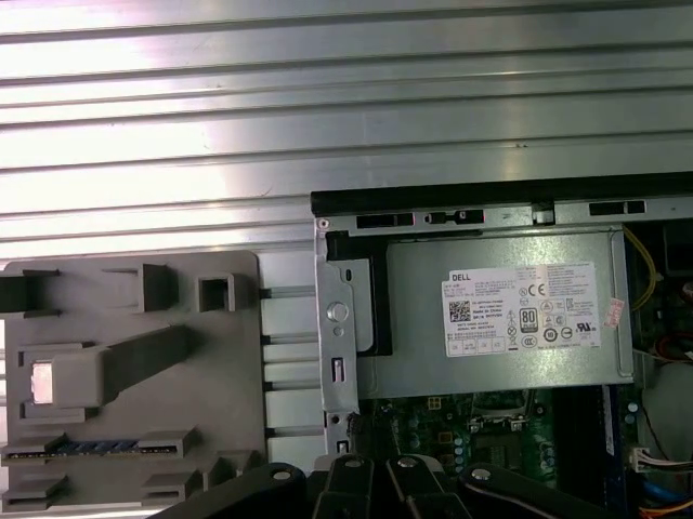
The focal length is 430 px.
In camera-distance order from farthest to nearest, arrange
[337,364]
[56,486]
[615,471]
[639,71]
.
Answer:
[639,71] → [56,486] → [615,471] → [337,364]

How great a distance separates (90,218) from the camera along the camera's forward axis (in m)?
0.37

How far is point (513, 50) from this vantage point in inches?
14.86

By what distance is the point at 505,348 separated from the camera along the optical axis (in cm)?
21.1

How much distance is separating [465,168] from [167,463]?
1.178 ft

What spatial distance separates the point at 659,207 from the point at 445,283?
109 millimetres

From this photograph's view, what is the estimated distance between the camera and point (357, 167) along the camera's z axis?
374 mm

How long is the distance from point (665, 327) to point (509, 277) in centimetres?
20.5

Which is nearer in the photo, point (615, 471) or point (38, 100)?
point (615, 471)

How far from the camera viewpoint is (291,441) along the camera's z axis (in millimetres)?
365

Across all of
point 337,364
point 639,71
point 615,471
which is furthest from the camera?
point 639,71

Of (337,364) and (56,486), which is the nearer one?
(337,364)

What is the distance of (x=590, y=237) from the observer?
212 millimetres

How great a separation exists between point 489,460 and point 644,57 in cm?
37.6

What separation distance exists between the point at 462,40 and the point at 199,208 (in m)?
0.28

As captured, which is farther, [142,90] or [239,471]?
[142,90]

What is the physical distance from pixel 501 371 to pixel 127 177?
341 millimetres

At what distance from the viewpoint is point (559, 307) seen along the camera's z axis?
21.2cm

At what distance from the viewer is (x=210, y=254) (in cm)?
36.8

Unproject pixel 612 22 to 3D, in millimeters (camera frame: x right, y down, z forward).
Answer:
(237, -217, 378)

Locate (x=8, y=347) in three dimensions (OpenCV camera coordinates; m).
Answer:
(-0.291, 0.071, 0.363)

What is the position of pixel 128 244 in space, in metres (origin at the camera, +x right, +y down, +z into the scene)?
(-0.191, -0.017, 0.373)

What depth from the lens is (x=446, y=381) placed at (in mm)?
211
